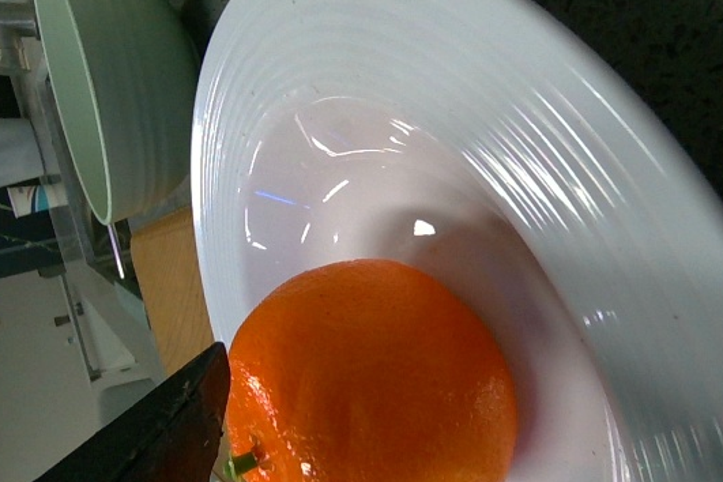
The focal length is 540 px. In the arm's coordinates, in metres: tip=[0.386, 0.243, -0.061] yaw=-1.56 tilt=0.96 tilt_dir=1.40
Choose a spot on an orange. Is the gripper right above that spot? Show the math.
Orange: at (372, 399)
Spot straight below the gripper: (544, 311)
Error right in the picture ~ -0.009 m
Error up in the picture ~ -0.011 m
Picture right, in the arm's axes = (cos(yaw), sin(yaw)) = (cos(-1.56), sin(-1.56)) = (0.011, -1.000)
Picture up, in the arm's axes = (-sin(yaw), cos(yaw)) = (1.000, 0.011)
Move = error right * picture right + error up * picture up = -0.009 * (0.011, -1.000) + (-0.011) * (1.000, 0.011) = (-0.011, 0.009) m
Target = tip + move = (0.386, 0.243) + (-0.011, 0.009) = (0.375, 0.252) m
Length of the move = sqrt((-0.011)**2 + 0.009**2) = 0.014 m
Lined up (within 0.02 m)? 0.014 < 0.02, so yes
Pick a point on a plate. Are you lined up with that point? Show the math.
Plate: at (392, 106)
Spot straight below the gripper: (544, 311)
Error right in the picture ~ -0.024 m
Error up in the picture ~ 0.042 m
Picture right, in the arm's axes = (cos(yaw), sin(yaw)) = (cos(-1.56), sin(-1.56)) = (0.011, -1.000)
Picture up, in the arm's axes = (-sin(yaw), cos(yaw)) = (1.000, 0.011)
Move = error right * picture right + error up * picture up = -0.024 * (0.011, -1.000) + 0.042 * (1.000, 0.011) = (0.042, 0.024) m
Target = tip + move = (0.386, 0.243) + (0.042, 0.024) = (0.428, 0.267) m
Length of the move = sqrt(0.042**2 + 0.024**2) = 0.048 m
Lined up (within 0.02 m)? 0.048 >= 0.02, so no
